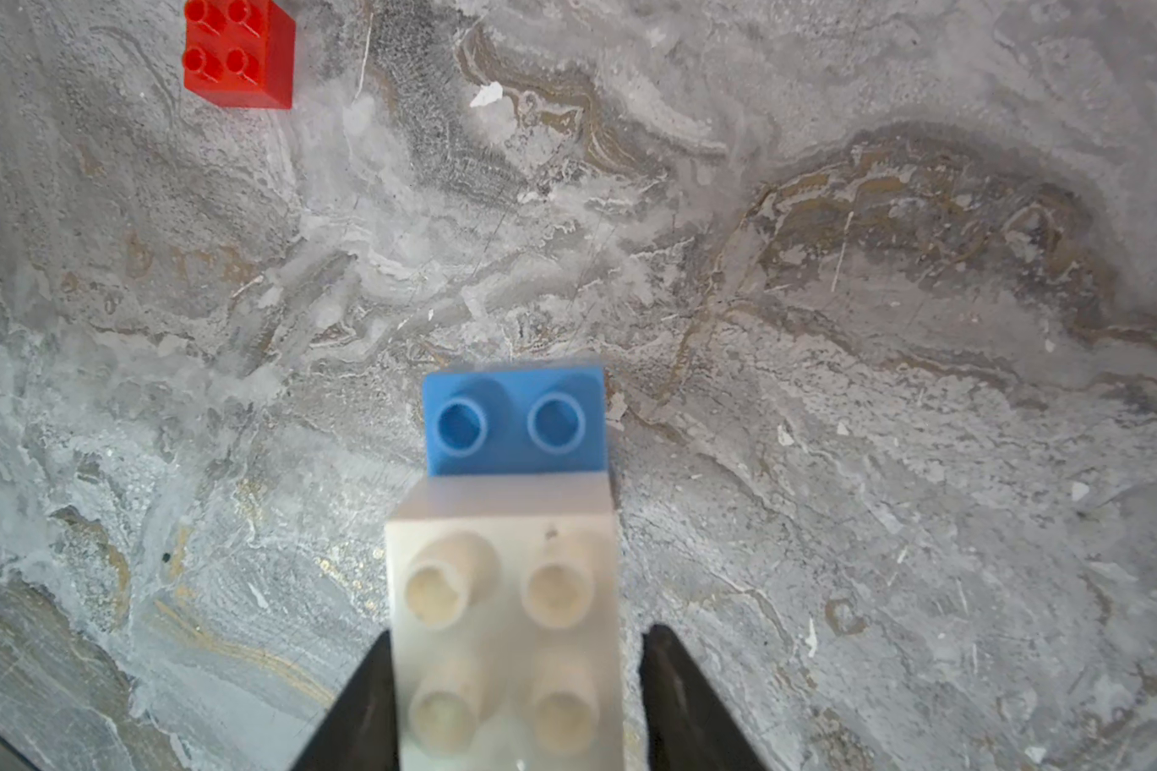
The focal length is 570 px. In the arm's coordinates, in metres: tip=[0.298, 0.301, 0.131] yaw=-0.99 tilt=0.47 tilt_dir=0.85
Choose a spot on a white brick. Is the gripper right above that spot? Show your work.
White brick: pixel (512, 658)
Going straight down, the gripper lands at: (533, 663)
Error right in the picture ≈ 0.000 m
Error up in the picture ≈ 0.011 m
Picture right, in the arm's axes = (cos(yaw), sin(yaw)) = (cos(-0.99), sin(-0.99)) = (0.549, -0.836)
Picture up, in the arm's axes = (-sin(yaw), cos(yaw)) = (0.836, 0.549)
Move = error right × picture right + error up × picture up = 0.000 × (0.549, -0.836) + 0.011 × (0.836, 0.549) = (0.009, 0.006) m
Goal = tip + move = (0.298, 0.301) + (0.009, 0.006) = (0.307, 0.307) m
Distance to move = √(0.009² + 0.006²) = 0.011 m
Lined up (within 0.02 m)? 0.011 < 0.02, so yes
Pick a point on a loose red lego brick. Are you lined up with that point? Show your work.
Loose red lego brick: pixel (237, 51)
Going straight down, the gripper lands at: (533, 663)
Error right in the picture ≈ -0.118 m
Error up in the picture ≈ 0.144 m
Picture right, in the arm's axes = (cos(yaw), sin(yaw)) = (cos(-0.99), sin(-0.99)) = (0.549, -0.836)
Picture up, in the arm's axes = (-sin(yaw), cos(yaw)) = (0.836, 0.549)
Move = error right × picture right + error up × picture up = -0.118 × (0.549, -0.836) + 0.144 × (0.836, 0.549) = (0.056, 0.178) m
Goal = tip + move = (0.298, 0.301) + (0.056, 0.178) = (0.354, 0.479) m
Distance to move = √(0.056² + 0.178²) = 0.187 m
Lined up (within 0.02 m)? 0.187 ≥ 0.02, so no
